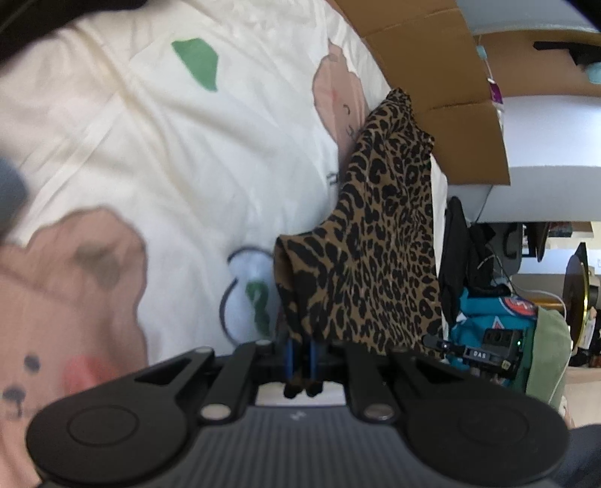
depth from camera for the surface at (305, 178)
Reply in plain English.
The surface at (305, 178) sits about 252 mm away.
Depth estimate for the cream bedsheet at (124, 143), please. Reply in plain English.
126 mm from the camera.
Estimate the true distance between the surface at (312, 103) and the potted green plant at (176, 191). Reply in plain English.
I can't find the potted green plant in this picture.
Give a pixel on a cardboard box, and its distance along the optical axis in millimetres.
(432, 75), 419 mm
